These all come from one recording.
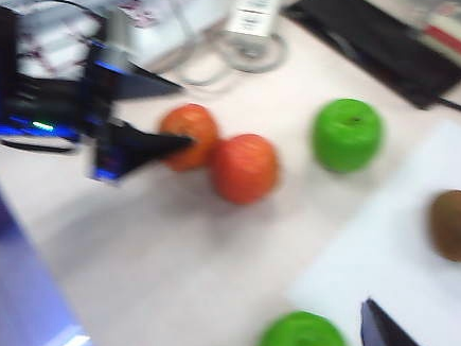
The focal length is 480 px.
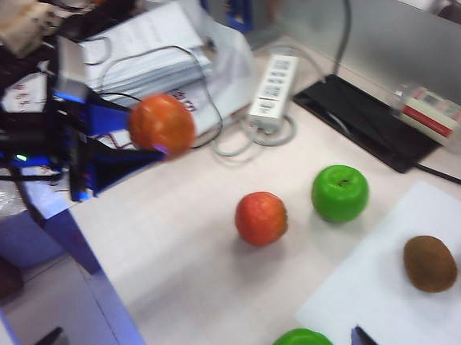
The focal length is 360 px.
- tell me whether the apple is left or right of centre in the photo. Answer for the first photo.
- Right
